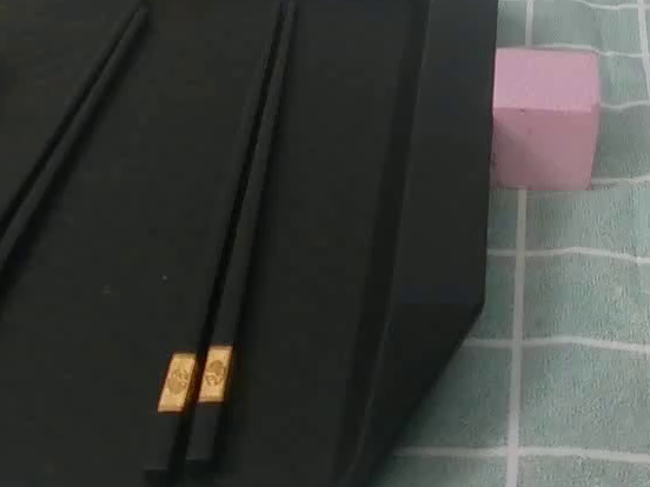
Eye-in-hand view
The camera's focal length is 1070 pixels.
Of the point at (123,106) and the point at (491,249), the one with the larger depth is the point at (123,106).
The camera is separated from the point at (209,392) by thirty-one centimetres.
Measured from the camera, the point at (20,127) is forty-two centimetres away.
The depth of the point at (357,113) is forty-one centimetres.
